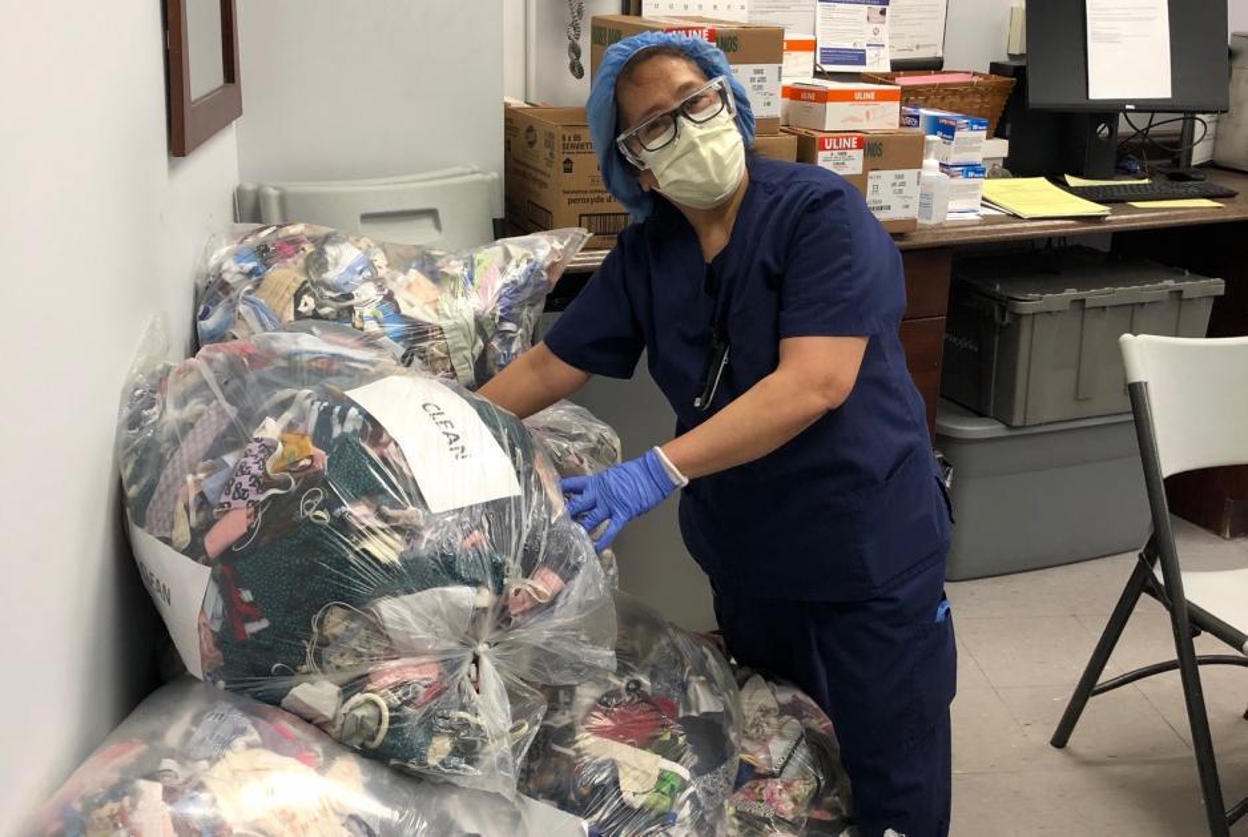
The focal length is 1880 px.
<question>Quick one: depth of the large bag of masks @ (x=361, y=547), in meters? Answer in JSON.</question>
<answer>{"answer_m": 2.404}</answer>
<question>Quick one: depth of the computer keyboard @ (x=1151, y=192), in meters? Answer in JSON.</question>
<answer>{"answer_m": 4.243}</answer>
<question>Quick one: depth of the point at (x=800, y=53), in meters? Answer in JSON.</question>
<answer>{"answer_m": 4.084}</answer>
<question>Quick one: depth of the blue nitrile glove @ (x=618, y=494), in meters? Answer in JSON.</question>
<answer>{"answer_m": 2.725}</answer>
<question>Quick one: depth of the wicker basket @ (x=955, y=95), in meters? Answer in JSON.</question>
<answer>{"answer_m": 4.302}</answer>
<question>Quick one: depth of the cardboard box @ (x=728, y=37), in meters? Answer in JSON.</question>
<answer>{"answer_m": 3.591}</answer>
